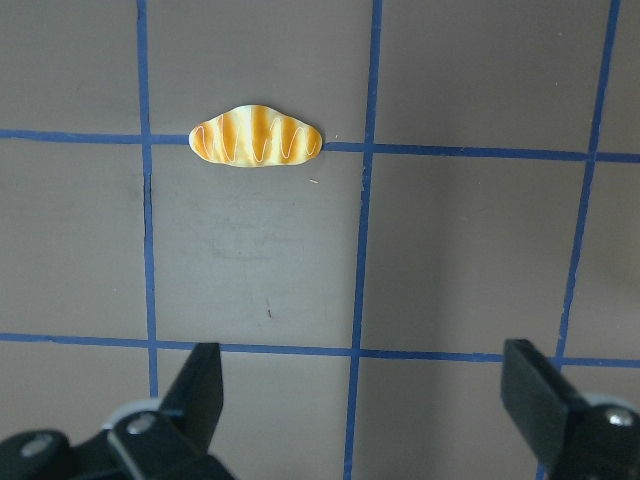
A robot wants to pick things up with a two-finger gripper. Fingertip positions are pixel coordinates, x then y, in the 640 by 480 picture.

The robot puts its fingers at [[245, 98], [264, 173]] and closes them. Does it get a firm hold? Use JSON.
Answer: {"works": true}

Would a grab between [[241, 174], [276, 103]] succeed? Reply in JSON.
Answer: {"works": true}

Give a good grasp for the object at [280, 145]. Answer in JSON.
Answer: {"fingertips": [[257, 95], [259, 175]]}

